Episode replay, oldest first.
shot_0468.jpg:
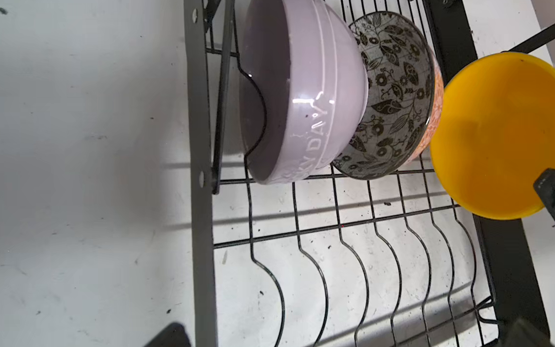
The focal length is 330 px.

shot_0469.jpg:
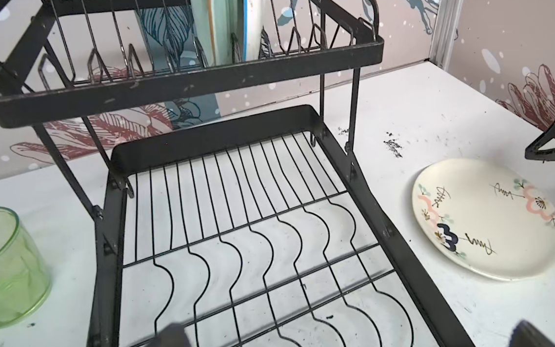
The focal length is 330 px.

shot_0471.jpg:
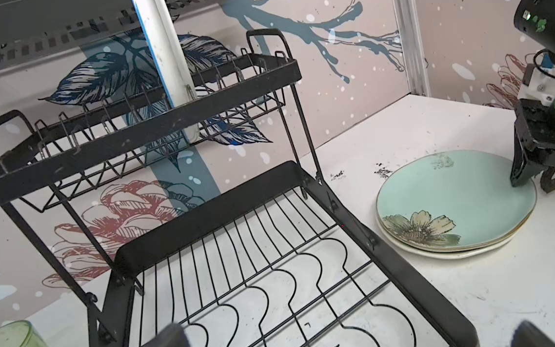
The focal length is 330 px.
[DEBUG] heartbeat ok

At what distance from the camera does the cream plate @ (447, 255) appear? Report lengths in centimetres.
The distance between the lens and the cream plate @ (447, 255) is 34.3 cm.
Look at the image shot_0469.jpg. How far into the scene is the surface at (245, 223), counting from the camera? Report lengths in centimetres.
The surface at (245, 223) appears at a camera distance of 43.9 cm.
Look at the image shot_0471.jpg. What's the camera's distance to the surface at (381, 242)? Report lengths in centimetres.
The surface at (381, 242) appears at a camera distance of 33.8 cm.
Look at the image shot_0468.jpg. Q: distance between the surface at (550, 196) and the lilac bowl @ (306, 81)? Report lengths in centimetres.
The distance separating the surface at (550, 196) and the lilac bowl @ (306, 81) is roughly 15.7 cm.
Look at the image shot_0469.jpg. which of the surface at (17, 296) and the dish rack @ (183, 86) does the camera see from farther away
For the surface at (17, 296) versus the dish rack @ (183, 86), the deeper object is the surface at (17, 296).
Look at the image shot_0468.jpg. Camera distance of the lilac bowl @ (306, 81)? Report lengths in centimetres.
The depth of the lilac bowl @ (306, 81) is 15.5 cm.
